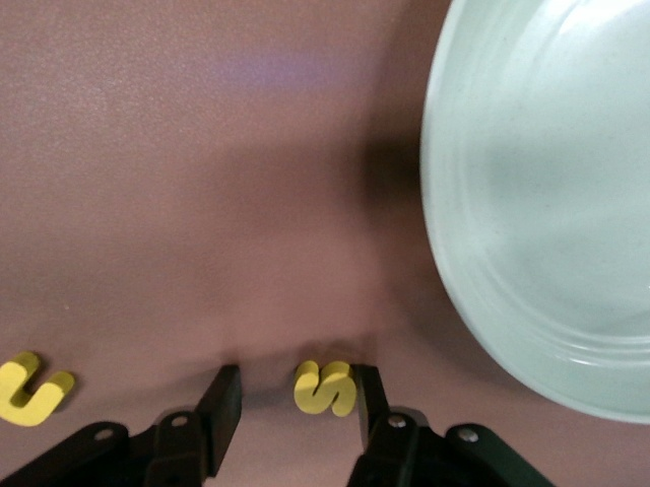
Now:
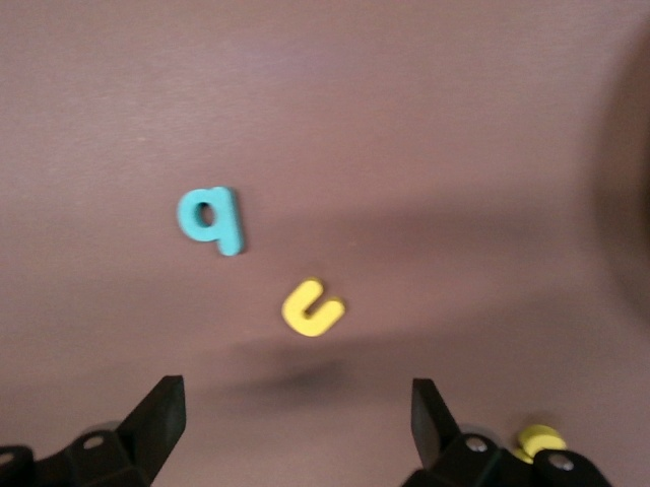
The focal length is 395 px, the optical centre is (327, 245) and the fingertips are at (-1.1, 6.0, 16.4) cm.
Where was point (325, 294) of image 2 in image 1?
[42, 373]
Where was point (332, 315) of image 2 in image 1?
[51, 399]
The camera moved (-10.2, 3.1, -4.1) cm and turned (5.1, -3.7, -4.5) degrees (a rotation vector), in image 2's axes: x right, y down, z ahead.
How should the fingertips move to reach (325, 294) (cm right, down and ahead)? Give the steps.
In image 1: (42, 373)
Lens distortion: small
With the camera's turn undone = (42, 373) rotated by (-5.1, 3.7, 4.5) degrees = (61, 385)
Shift in x = 61 - 325 = -264 px
Pixels from centre = 61 - 327 = -266 px
Depth = (focal length * move right - pixels from centre * move ahead) / shift = (395 * (-10.2) - (-266) * (-4.1)) / (-264) = (-4029 - 1090.6) / (-264) = -5119.6 / (-264) = 19.4 cm
Right of the camera = (x - centre x) * depth / focal length = (325 - 327) * 19.4 / 395 = -0.1 cm
Down from the camera = (y - centre y) * depth / focal length = (294 - 245) * 19.4 / 395 = 2.4 cm
Offset = (right, down, depth) - fingertips = (-0.1, 2.4, 19.4) - (-1.1, 6.0, 16.4) = (1.0, -3.6, 3.0) cm
Is that point where the fingertips would close? no
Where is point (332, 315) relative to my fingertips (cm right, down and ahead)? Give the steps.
In image 1: (51, 399)
Lens distortion: small
With the camera's turn undone = (51, 399) rotated by (-5.1, 3.7, 4.5) degrees = (66, 412)
Shift in x = 66 - 332 = -266 px
Pixels from centre = 66 - 327 = -261 px
Depth = (focal length * move right - pixels from centre * move ahead) / shift = (395 * (-10.2) - (-261) * (-4.1)) / (-266) = (-4029 - 1070.1) / (-266) = -5099.1 / (-266) = 19.2 cm
Right of the camera = (x - centre x) * depth / focal length = (332 - 327) * 19.2 / 395 = 0.2 cm
Down from the camera = (y - centre y) * depth / focal length = (315 - 245) * 19.2 / 395 = 3.4 cm
Offset = (right, down, depth) - fingertips = (0.2, 3.4, 19.2) - (-1.1, 6.0, 16.4) = (1.3, -2.6, 2.8) cm
Is that point where the fingertips would close? no
